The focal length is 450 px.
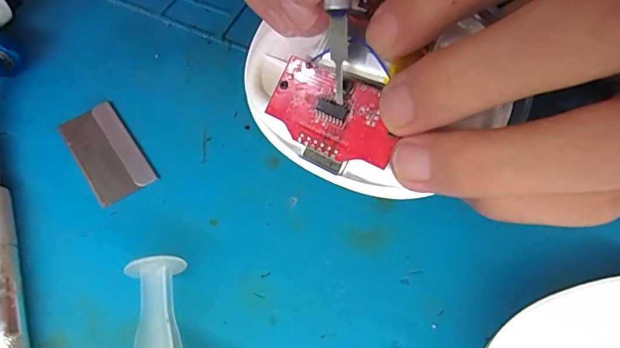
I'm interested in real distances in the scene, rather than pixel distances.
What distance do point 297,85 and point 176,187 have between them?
0.052m

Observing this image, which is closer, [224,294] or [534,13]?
[534,13]

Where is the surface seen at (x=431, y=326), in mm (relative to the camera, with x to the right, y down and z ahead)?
(35, 44, 131)

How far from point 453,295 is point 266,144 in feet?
0.259

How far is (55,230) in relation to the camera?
0.136 m

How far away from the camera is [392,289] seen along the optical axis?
0.450 feet

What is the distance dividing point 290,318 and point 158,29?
0.127m

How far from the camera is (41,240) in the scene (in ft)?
0.438

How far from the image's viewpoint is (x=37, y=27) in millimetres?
176

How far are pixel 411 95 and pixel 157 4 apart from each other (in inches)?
5.13

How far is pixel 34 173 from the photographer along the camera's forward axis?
0.475 ft

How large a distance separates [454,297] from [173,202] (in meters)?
0.092

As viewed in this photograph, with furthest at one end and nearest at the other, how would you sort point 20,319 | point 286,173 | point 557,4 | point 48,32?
1. point 48,32
2. point 286,173
3. point 20,319
4. point 557,4

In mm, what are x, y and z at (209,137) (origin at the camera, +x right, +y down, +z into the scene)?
(-35, -13, 158)

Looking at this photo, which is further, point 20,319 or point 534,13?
point 20,319

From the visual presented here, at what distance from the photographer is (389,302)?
0.135 metres

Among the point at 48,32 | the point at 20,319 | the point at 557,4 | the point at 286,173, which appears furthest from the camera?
the point at 48,32

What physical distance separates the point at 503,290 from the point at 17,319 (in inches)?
5.27

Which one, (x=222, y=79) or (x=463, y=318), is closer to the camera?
(x=463, y=318)

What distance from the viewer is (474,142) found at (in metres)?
0.103

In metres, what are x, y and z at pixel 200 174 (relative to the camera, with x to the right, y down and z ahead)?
(-0.037, 0.000, 0.151)

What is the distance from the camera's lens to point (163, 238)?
138mm

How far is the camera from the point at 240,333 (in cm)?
12.7
